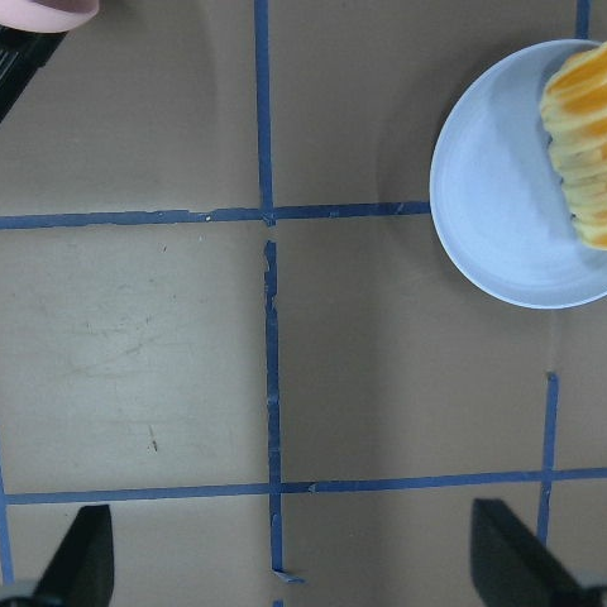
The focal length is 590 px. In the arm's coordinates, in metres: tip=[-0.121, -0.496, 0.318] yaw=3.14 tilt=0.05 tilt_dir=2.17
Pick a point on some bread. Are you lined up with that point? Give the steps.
Bread: at (598, 144)
Going straight down, the gripper lands at: (247, 314)
Error right in the image ≈ 0.249 m
Error up in the image ≈ 0.125 m
Image right, in the arm's axes = (cos(yaw), sin(yaw)) = (cos(3.14), sin(3.14)) = (-1.000, 0.002)
Image up, in the arm's axes = (-sin(yaw), cos(yaw)) = (-0.002, -1.000)
Move = error right × image right + error up × image up = 0.249 × (-1.000, 0.002) + 0.125 × (-0.002, -1.000) = (-0.249, -0.125) m
New position = tip + move = (-0.121, -0.496) + (-0.249, -0.125) = (-0.370, -0.621) m
Length of the move = √((-0.249)² + (-0.125)²) = 0.279 m
Lined up (within 0.02 m)? 0.279 ≥ 0.02, so no
